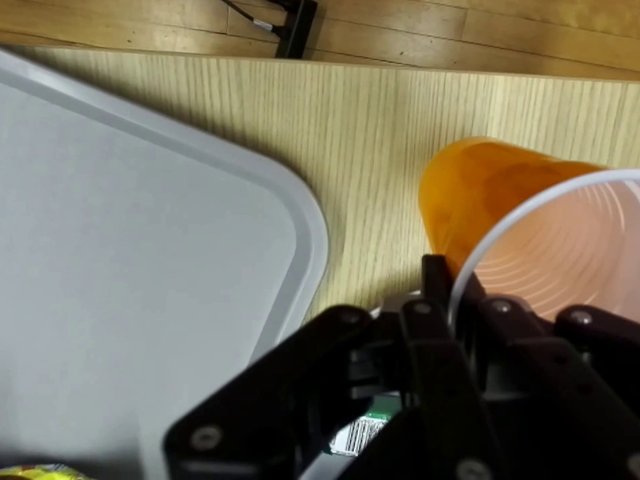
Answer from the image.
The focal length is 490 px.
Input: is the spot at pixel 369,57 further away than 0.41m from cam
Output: Yes
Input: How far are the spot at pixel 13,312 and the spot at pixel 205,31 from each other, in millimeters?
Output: Approximately 760mm
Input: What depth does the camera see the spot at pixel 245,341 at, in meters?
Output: Approximately 0.326m
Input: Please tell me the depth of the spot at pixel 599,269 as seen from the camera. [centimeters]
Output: Approximately 19.5cm
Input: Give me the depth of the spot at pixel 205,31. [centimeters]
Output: Approximately 93.7cm
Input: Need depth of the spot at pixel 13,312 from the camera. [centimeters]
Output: Approximately 31.9cm
